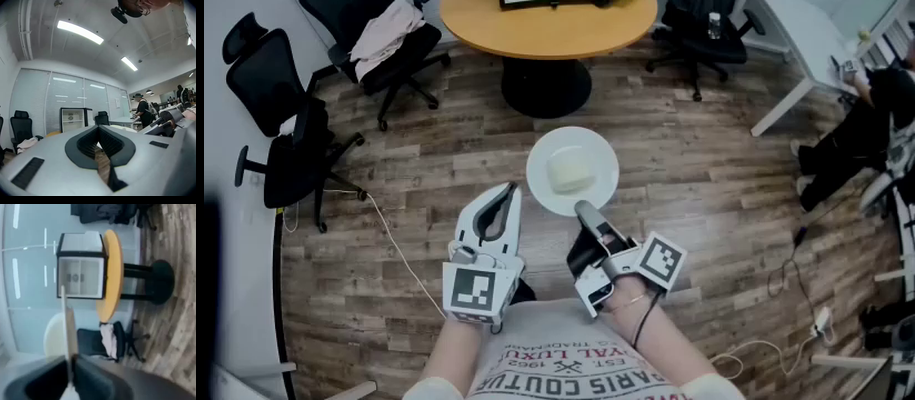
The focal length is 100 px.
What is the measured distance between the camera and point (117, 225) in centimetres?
149.9

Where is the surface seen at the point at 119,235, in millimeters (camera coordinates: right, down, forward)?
(387, -1039, 1553)

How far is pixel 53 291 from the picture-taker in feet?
5.07

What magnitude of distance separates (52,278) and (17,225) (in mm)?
1112

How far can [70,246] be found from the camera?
34.62 inches

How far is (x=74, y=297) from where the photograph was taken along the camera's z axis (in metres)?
0.96

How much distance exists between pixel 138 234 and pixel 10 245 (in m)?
2.11

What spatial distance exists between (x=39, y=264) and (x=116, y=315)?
4.992 feet

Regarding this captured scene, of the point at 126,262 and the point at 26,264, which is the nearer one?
the point at 26,264

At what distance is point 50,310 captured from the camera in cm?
162.3

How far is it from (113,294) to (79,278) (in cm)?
47.1

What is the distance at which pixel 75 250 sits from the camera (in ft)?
2.80

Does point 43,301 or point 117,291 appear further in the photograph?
point 43,301

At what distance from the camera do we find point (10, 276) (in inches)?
52.72

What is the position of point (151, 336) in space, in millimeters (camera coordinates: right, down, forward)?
(720, 442, 1354)

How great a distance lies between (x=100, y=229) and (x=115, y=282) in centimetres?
114.4

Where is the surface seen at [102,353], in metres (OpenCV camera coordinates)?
(0.099, 0.829, 1.613)

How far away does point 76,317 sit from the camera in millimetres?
1738

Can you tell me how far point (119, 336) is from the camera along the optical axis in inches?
54.99

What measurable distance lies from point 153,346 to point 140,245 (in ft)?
4.84

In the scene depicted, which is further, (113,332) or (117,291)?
(113,332)
